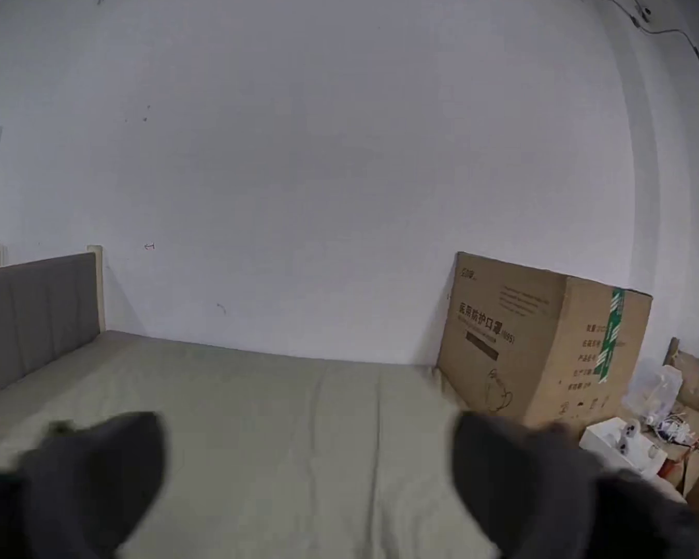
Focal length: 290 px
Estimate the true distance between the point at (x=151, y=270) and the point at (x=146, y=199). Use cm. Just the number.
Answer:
29.6
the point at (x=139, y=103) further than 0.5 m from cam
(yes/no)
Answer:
Yes.
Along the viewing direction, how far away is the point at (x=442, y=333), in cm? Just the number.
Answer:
122.6
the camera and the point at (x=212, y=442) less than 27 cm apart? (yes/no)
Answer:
No.
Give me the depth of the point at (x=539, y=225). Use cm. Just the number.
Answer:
120.0
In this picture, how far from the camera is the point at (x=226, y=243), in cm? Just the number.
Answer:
104.6
